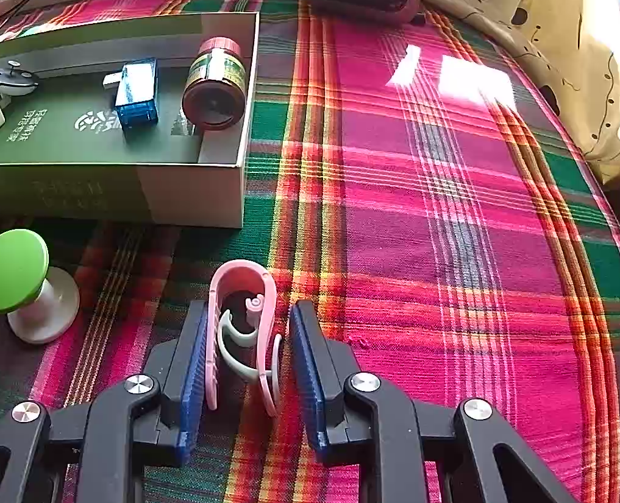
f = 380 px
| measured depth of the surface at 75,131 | 6.9 inches |
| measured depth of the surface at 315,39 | 10.5 inches |
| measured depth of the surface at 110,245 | 5.5 inches |
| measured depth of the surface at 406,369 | 5.1 inches |
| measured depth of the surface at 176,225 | 5.9 inches |
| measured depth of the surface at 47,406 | 4.0 inches |
